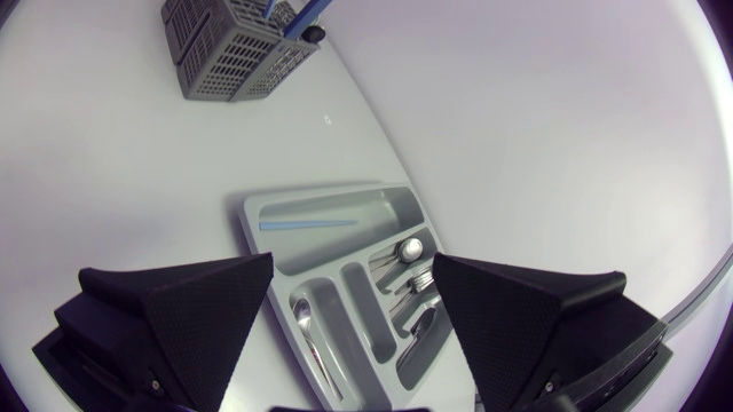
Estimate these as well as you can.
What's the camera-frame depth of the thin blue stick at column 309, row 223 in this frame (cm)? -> 31.7 centimeters
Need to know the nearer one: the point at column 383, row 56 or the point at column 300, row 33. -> the point at column 300, row 33
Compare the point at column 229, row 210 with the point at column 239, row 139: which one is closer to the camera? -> the point at column 229, row 210
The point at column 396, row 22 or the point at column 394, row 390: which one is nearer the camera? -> the point at column 394, row 390
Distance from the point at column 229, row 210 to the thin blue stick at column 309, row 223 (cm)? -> 10.7 centimeters
